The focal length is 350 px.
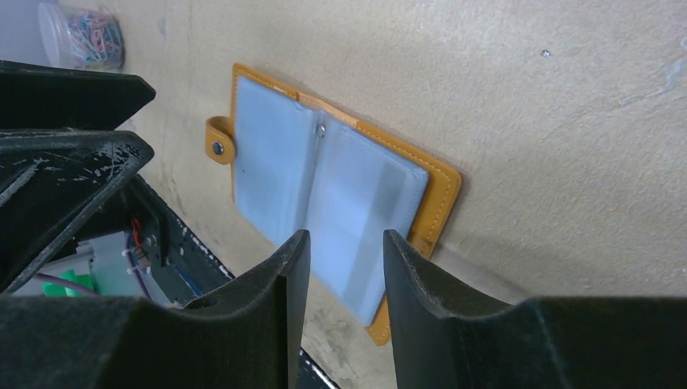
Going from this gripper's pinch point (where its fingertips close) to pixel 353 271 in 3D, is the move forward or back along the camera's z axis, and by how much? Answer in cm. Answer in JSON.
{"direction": "forward", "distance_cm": 3.5}

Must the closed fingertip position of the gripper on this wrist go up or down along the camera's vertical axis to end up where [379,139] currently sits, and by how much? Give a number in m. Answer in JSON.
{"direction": "up", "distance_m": 0.043}

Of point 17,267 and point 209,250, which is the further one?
point 209,250

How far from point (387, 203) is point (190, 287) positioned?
0.292 meters

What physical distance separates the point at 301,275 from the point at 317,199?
81 millimetres

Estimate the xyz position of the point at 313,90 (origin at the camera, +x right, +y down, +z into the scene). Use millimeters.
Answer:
(-20, -59, 188)

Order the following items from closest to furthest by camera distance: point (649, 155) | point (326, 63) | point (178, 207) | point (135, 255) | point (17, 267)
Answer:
point (649, 155)
point (17, 267)
point (326, 63)
point (178, 207)
point (135, 255)

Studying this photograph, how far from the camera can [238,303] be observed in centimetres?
7.3

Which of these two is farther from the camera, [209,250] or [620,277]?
[209,250]

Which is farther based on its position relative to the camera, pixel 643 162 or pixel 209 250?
pixel 209 250

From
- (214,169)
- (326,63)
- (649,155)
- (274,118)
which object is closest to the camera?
(649,155)

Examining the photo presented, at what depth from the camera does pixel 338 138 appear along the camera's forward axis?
0.173 m

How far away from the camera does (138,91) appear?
0.591ft

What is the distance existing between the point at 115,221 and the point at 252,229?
0.822 ft

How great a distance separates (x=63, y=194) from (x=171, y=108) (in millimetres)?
206

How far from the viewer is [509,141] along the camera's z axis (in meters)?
0.127

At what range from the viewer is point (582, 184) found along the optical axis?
11.5cm

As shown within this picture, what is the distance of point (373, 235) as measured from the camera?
170 millimetres

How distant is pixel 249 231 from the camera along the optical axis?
270mm

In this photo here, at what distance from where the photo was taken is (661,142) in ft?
0.325

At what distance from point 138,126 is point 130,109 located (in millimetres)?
231

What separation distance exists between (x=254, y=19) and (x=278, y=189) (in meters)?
0.102

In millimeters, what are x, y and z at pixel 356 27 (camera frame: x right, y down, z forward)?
(3, -79, 160)

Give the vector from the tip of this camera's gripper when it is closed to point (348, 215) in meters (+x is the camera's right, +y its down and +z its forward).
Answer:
(0.001, -0.008, 0.029)

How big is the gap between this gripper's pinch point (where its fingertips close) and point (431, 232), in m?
0.037

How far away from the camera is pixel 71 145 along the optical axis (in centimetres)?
12.4

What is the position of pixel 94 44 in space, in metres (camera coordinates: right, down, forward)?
(-0.253, -0.154, 0.344)
